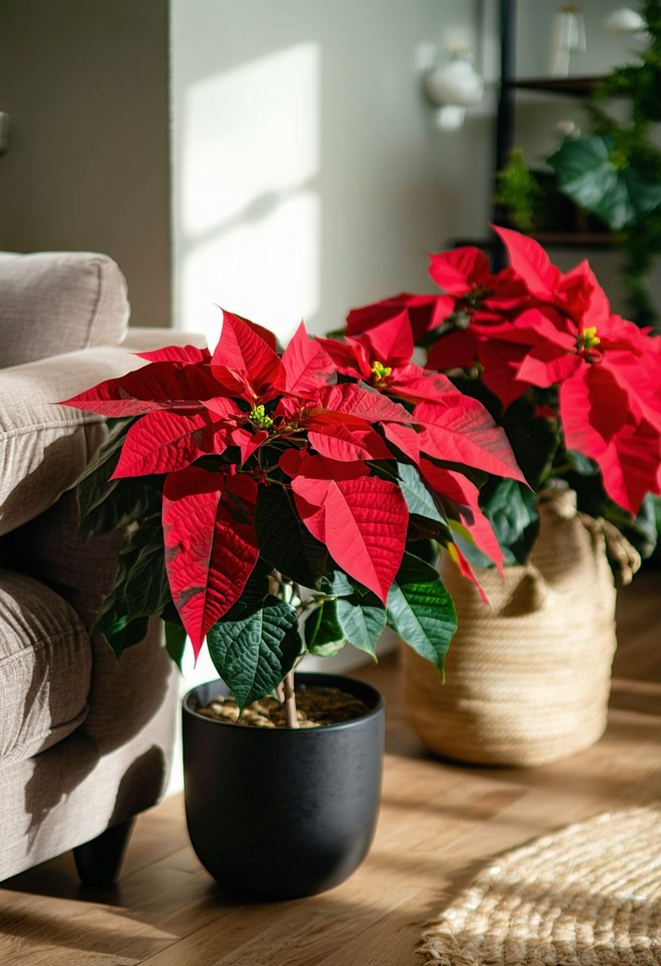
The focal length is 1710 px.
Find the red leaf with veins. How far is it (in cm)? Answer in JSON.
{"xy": [208, 544], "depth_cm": 145.6}
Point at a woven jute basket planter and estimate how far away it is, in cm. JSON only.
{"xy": [525, 652], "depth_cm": 203.9}
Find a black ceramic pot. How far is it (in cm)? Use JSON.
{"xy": [282, 795], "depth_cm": 162.3}
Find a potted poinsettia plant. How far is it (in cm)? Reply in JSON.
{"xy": [288, 568], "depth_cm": 148.2}
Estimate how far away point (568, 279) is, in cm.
182.8
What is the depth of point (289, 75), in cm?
219.4
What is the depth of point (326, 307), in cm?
236.6
